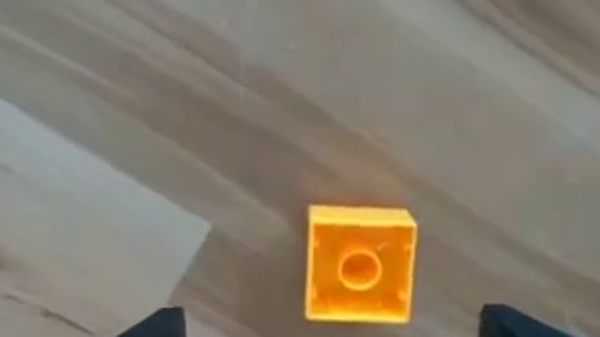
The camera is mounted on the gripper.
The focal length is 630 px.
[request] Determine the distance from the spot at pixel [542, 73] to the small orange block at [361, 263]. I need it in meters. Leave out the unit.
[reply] 0.084
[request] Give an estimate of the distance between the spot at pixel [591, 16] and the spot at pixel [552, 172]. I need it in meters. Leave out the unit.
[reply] 0.050
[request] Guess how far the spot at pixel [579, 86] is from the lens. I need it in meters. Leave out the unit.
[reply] 0.207
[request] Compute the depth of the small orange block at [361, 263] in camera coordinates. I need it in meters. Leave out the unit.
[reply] 0.192
